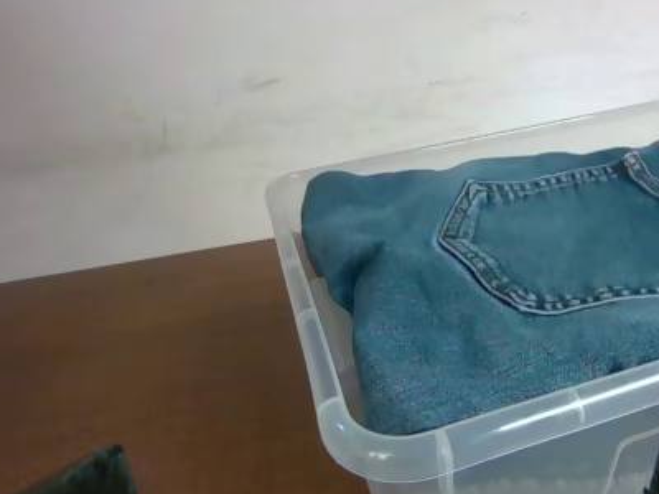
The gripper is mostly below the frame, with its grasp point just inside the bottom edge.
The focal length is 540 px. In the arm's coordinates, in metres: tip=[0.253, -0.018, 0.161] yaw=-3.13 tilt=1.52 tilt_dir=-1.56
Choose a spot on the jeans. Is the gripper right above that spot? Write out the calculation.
Jeans: pixel (577, 280)
Going straight down, the gripper lands: below the image
Offset right in the image ≈ 0.087 m
Offset up in the image ≈ 0.172 m
Image right, in the arm's axes = (cos(yaw), sin(yaw)) = (cos(-3.13), sin(-3.13)) = (-1.000, -0.012)
Image up, in the arm's axes = (-sin(yaw), cos(yaw)) = (0.012, -1.000)
Move = offset right × image right + offset up × image up = 0.087 × (-1.000, -0.012) + 0.172 × (0.012, -1.000) = (-0.085, -0.173) m
New position = tip + move = (0.253, -0.018) + (-0.085, -0.173) = (0.168, -0.191) m
Distance to move = √((-0.085)² + (-0.173)²) = 0.193 m
Lined up (within 0.02 m)? 0.193 ≥ 0.02, so no
